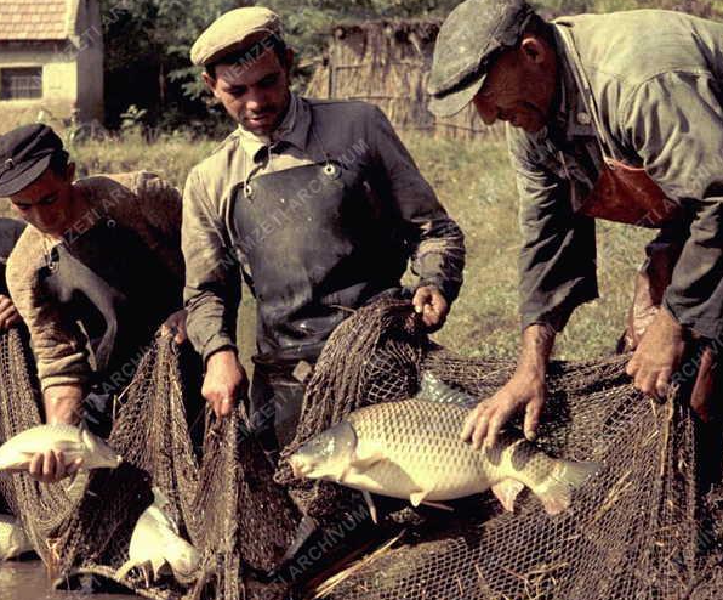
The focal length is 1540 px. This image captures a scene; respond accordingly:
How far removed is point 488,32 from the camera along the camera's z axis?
459 cm

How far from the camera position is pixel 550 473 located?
4.81 metres

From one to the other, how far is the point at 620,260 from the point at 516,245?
3621mm

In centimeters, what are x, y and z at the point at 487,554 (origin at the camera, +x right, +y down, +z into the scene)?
(40, 81, 494)

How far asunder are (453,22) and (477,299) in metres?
9.61

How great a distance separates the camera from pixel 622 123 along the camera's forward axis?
4.58m

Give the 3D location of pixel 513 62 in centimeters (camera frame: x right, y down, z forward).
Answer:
(46, -72, 466)

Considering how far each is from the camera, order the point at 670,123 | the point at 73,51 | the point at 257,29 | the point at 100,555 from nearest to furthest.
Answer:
the point at 670,123 → the point at 257,29 → the point at 100,555 → the point at 73,51

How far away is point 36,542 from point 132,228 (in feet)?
4.99

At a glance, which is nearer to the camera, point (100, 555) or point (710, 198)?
point (710, 198)

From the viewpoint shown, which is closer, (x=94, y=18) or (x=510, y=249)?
(x=510, y=249)

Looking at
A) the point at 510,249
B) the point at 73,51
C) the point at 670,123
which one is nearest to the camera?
the point at 670,123

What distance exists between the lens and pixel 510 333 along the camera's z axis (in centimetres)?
1186

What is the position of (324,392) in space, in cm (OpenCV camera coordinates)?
(-12, 31, 512)

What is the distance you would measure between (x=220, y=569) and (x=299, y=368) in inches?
42.8

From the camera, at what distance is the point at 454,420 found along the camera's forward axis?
4853 millimetres

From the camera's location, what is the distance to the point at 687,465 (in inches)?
186

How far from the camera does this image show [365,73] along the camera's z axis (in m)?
31.9

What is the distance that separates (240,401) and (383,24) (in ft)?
87.2

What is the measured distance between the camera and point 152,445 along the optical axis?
6527 millimetres

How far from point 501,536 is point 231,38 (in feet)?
6.89

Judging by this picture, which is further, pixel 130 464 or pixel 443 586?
pixel 130 464

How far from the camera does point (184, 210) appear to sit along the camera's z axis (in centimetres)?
615
